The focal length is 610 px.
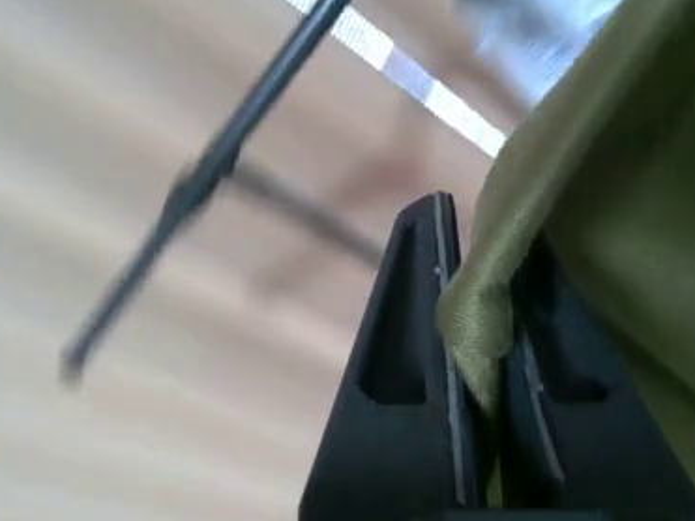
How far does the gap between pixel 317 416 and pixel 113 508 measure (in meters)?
0.456

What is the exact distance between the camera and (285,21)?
0.752 m

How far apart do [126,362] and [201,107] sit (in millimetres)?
466

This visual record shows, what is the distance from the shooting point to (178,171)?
33.25 inches

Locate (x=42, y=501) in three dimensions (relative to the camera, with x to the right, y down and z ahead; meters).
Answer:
(-0.575, 0.455, 1.231)

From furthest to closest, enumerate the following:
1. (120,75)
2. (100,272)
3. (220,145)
(100,272), (120,75), (220,145)

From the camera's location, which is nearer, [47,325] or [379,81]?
[379,81]

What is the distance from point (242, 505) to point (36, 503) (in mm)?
379

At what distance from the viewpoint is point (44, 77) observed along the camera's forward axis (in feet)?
2.496

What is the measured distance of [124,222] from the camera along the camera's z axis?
882 mm

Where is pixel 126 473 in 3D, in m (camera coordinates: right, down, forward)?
(-0.414, 0.400, 1.209)

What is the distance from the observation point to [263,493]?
1292 mm

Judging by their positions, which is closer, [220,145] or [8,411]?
[220,145]

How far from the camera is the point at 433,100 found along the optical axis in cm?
80.3

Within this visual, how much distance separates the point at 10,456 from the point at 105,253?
48.6 cm

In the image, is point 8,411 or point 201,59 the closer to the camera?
point 201,59

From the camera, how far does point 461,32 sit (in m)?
0.734

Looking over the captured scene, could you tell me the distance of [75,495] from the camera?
1231mm

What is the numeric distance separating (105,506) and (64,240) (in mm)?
633

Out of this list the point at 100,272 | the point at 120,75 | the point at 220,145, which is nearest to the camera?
the point at 220,145

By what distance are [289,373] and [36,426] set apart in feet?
1.427

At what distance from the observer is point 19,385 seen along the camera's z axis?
105.2cm

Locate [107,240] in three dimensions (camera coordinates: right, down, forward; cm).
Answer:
(-33.7, -2.8, 90.3)
